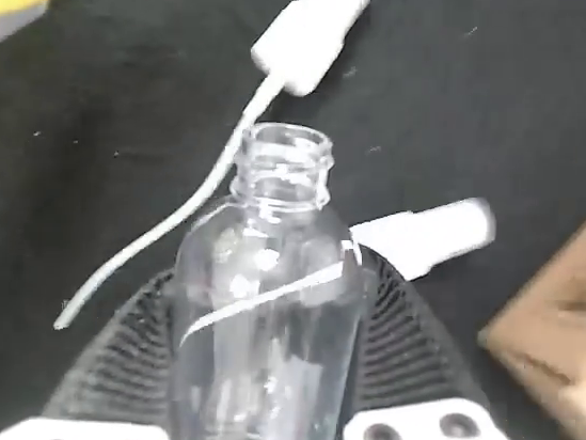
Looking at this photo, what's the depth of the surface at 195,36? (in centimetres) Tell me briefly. Relative to the camera, the surface at 195,36 sits at a depth of 16.1 centimetres.
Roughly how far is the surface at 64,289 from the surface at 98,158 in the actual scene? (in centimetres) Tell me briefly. From the surface at 64,289 to the surface at 98,158 it is 4.5 centimetres.
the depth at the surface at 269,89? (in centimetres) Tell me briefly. In camera coordinates, the surface at 269,89 has a depth of 15.0 centimetres.
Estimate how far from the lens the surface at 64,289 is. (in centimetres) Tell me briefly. The distance between the lens and the surface at 64,289 is 16.4 centimetres.
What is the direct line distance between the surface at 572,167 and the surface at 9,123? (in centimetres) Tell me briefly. The surface at 572,167 and the surface at 9,123 sit about 19.2 centimetres from each other.
